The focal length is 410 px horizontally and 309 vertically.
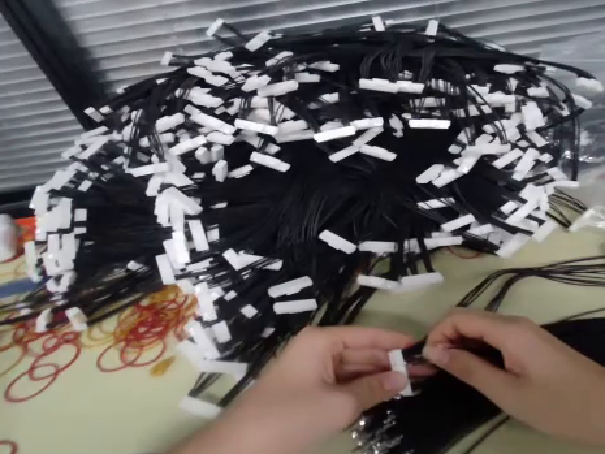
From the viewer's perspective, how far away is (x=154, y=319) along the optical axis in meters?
0.407

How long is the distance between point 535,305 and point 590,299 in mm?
41

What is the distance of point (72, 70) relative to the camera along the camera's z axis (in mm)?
558

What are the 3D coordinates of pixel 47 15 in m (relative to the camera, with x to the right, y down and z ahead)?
(-0.331, -0.365, 0.516)

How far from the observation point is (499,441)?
253 mm

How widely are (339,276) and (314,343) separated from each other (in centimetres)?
10.4

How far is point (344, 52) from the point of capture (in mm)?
353

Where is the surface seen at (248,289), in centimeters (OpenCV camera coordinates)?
(-3.8, 5.9, 33.0)

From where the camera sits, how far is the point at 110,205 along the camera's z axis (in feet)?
1.564

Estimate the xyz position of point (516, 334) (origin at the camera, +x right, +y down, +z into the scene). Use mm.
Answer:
(120, 78, 233)

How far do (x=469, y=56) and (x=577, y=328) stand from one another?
0.311m

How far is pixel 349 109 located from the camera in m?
0.340

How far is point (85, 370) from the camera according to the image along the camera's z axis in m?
0.383

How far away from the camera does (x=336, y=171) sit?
36.2cm

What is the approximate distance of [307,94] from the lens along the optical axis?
323mm
